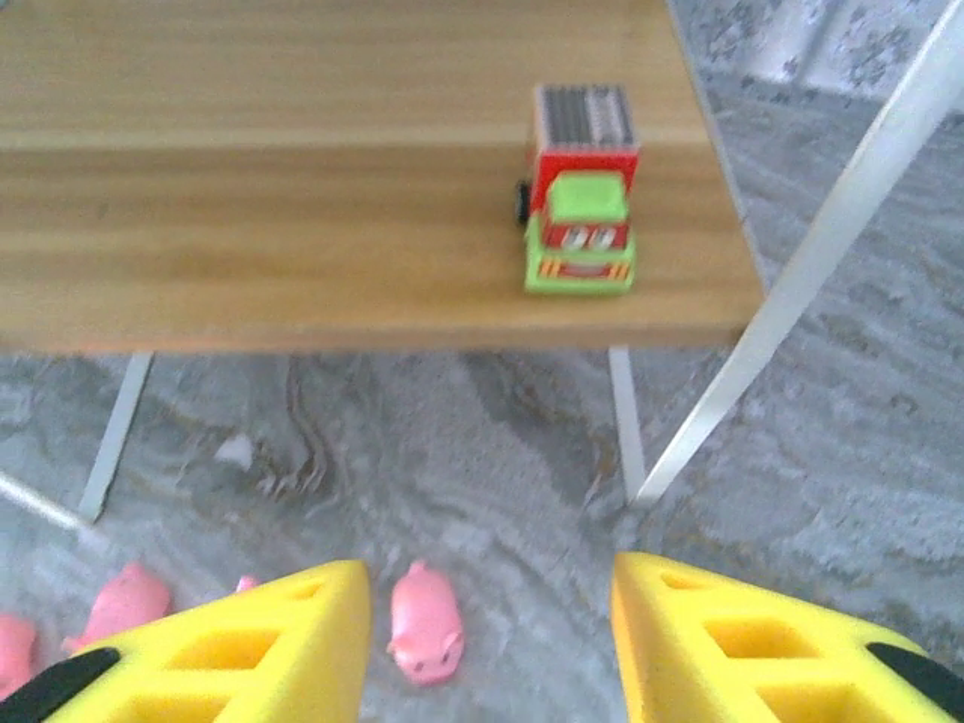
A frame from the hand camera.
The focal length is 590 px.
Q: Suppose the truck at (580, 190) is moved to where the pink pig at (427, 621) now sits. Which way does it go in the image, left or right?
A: left
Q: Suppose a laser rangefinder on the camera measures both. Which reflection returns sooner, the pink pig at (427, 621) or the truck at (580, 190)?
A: the truck
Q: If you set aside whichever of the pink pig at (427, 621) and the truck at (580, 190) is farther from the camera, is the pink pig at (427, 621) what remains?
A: no
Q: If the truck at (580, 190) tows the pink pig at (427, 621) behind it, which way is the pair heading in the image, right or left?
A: right
